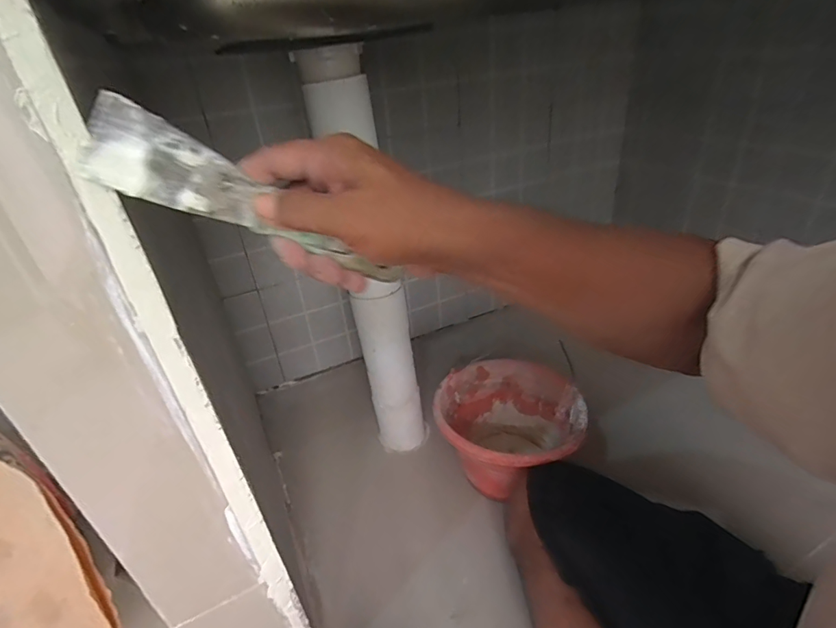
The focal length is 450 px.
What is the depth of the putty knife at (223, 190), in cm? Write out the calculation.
Edge pixels: (86, 124), (399, 279)
True size parallel to the image plane ≈ 22.2 cm
Size in pixels = √((399 − 86)² + (279 − 124)²) = 349 px
Depth = focal length × true size ÷ size in pixels = 450 × 22.2 ÷ 349 = 28.6 cm
